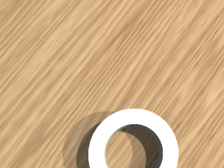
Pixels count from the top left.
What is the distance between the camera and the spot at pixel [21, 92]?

211 millimetres

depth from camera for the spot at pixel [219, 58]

212 millimetres

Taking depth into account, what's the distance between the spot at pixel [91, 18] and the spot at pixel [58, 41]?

25 millimetres

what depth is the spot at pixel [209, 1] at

220 millimetres

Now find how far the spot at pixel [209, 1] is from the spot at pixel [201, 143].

95 millimetres

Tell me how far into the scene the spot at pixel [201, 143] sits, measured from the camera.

201 millimetres

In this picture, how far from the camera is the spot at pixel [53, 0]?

222 millimetres

